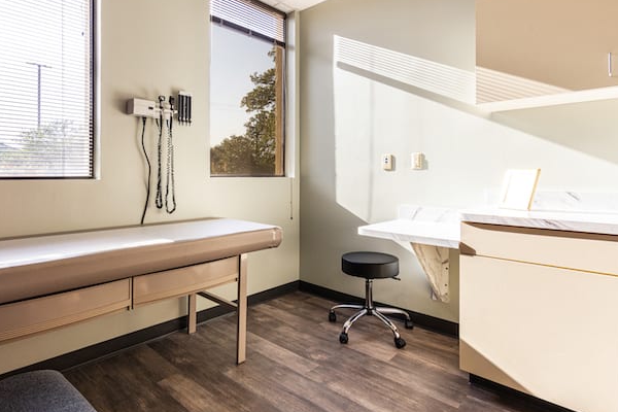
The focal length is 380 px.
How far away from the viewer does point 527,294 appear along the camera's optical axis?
1.90 meters

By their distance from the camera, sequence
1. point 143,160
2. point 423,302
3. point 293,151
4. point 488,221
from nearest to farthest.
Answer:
point 488,221, point 143,160, point 423,302, point 293,151

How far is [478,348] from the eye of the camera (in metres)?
2.06

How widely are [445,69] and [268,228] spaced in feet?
5.52

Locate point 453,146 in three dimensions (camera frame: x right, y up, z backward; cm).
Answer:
(99, 42, -272)

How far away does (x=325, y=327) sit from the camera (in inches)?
112

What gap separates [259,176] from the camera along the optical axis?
3.26 m

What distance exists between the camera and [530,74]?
83.4 inches

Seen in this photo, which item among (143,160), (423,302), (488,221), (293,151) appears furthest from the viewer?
(293,151)

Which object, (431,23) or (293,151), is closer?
(431,23)

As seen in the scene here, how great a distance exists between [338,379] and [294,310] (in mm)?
1064

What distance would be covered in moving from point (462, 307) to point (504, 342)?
9.3 inches

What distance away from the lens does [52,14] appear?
6.69 feet

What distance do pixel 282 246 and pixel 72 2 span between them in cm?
243

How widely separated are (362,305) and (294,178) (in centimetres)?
129

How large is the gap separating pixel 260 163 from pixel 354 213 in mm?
953

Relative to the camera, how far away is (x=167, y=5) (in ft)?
8.11

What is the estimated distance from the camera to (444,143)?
2.76 m

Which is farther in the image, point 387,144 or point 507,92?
point 387,144

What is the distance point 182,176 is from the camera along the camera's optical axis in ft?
8.65

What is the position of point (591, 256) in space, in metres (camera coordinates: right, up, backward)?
(1.21, -0.22, -1.74)

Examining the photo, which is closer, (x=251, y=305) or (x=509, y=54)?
(x=509, y=54)

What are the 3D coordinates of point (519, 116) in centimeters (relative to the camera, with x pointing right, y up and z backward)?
(130, 56, -246)
